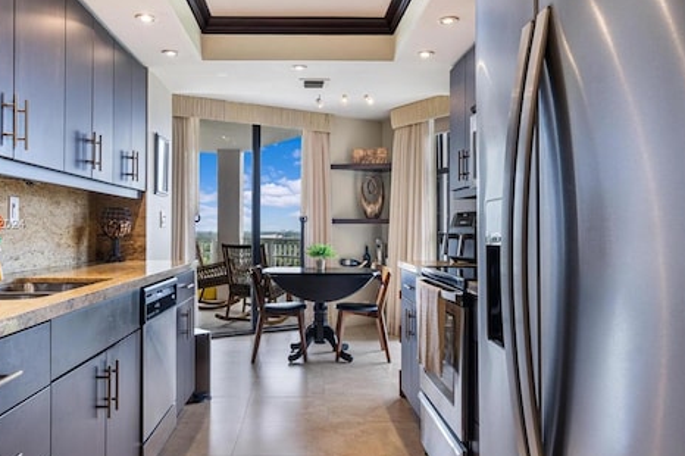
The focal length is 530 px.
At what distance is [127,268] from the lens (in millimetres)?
2948

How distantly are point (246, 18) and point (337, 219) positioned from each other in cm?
304

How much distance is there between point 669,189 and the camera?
64 centimetres

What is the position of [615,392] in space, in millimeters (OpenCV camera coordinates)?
(364, 220, 737)

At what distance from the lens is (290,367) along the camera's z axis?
4.46 metres

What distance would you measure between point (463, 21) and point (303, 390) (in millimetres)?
2651

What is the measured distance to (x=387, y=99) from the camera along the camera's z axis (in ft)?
17.4

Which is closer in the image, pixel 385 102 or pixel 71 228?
pixel 71 228

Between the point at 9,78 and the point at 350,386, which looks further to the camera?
the point at 350,386

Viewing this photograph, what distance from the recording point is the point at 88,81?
2638 millimetres

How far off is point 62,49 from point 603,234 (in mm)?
2414

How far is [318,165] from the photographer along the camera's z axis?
6.11 meters

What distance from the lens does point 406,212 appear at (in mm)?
5908

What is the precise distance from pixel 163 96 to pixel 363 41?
65.8 inches

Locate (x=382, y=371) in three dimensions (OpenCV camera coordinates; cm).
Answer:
(32, 117, 437)

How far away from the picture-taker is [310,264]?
5.77 meters

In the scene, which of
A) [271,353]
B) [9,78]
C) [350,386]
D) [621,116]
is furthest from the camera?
[271,353]

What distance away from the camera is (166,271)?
9.19 ft

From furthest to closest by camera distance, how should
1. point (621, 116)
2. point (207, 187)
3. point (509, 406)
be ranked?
point (207, 187) → point (509, 406) → point (621, 116)

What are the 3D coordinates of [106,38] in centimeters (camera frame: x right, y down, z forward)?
(-134, -107, 292)

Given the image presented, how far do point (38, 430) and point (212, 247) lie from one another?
5141 millimetres

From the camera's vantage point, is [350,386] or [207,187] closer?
[350,386]

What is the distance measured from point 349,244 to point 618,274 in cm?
564
